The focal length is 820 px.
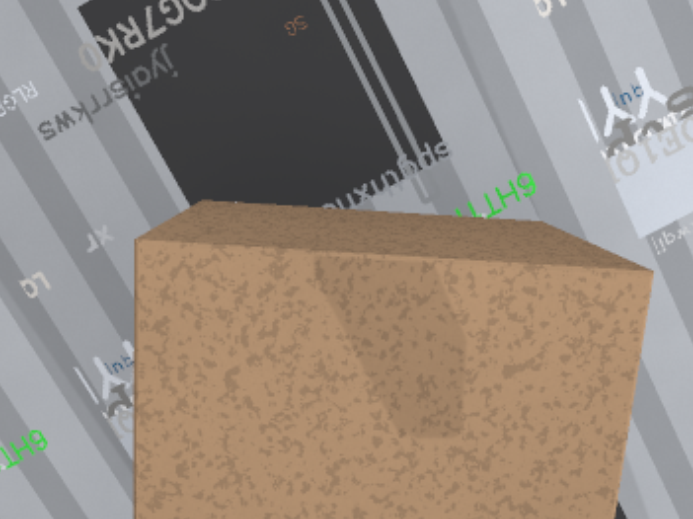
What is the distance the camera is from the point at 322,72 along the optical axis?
22.4 cm

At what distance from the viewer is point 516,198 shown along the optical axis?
0.230 m

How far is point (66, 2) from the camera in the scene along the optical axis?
8.67 inches

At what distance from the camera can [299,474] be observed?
6.08 inches

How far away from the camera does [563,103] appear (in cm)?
22.7

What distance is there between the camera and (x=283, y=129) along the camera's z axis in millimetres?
226

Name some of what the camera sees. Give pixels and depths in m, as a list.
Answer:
- box (366,480): 0.155 m

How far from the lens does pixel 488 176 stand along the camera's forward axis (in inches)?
9.03

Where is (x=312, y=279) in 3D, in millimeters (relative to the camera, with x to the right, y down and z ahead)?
(-6, 4, 149)

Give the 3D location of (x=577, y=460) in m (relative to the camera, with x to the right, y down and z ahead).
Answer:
(0.044, 0.039, 0.155)

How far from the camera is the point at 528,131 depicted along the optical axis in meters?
0.228
